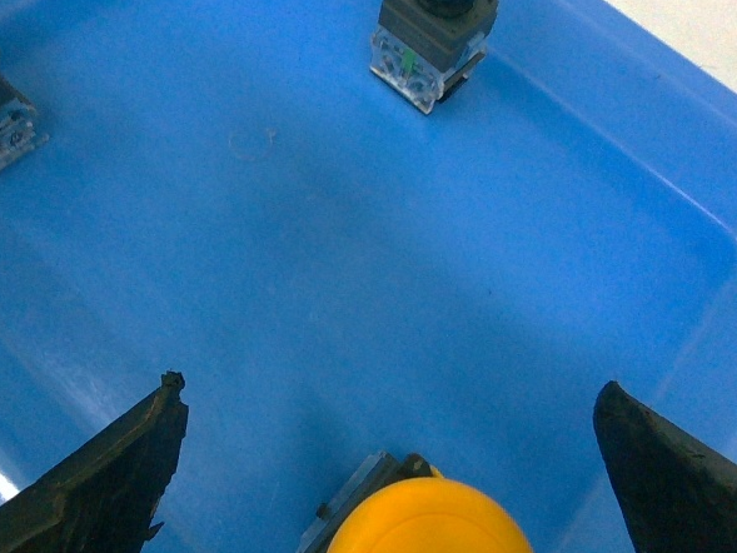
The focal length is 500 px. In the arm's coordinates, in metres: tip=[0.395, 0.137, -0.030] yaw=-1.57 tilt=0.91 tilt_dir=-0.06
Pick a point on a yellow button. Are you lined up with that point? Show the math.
Yellow button: pixel (418, 539)
Where the gripper would land, going straight down: (357, 436)
Gap right in the picture ~ 0.003 m
Gap up in the picture ~ -0.023 m
Picture right, in the arm's axes = (cos(yaw), sin(yaw)) = (cos(-1.57), sin(-1.57)) = (0.001, -1.000)
Picture up, in the arm's axes = (-sin(yaw), cos(yaw)) = (1.000, 0.001)
Move = gap right * picture right + gap up * picture up = 0.003 * (0.001, -1.000) + (-0.023) * (1.000, 0.001) = (-0.023, -0.003) m
New position = tip + move = (0.395, 0.137) + (-0.023, -0.003) = (0.372, 0.134) m
Length of the move = sqrt((-0.023)**2 + (-0.003)**2) = 0.023 m
Lined up (within 0.02 m)? 0.023 >= 0.02, so no
